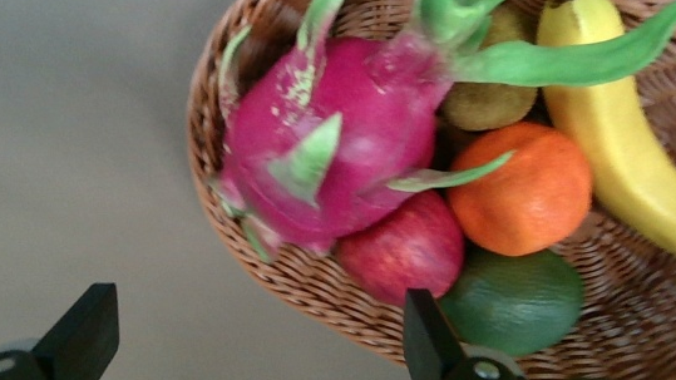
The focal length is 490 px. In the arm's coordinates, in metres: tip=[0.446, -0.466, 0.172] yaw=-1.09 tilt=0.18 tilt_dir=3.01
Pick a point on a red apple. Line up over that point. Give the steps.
Red apple: pixel (411, 248)
Going straight down, the gripper lands at: (286, 227)
Gap right in the image ~ 0.064 m
Gap up in the image ~ -0.023 m
Image right, in the arm's axes = (cos(yaw), sin(yaw)) = (cos(-1.09), sin(-1.09)) = (0.462, -0.887)
Image up, in the arm's axes = (-sin(yaw), cos(yaw)) = (0.887, 0.462)
Move = gap right * image right + gap up * image up = 0.064 * (0.462, -0.887) + (-0.023) * (0.887, 0.462) = (0.009, -0.067) m
Target = tip + move = (0.446, -0.466) + (0.009, -0.067) = (0.455, -0.533) m
Distance to move = sqrt(0.009**2 + (-0.067)**2) = 0.068 m
Lined up before the move (within 0.02 m)? 0.068 >= 0.02, so no
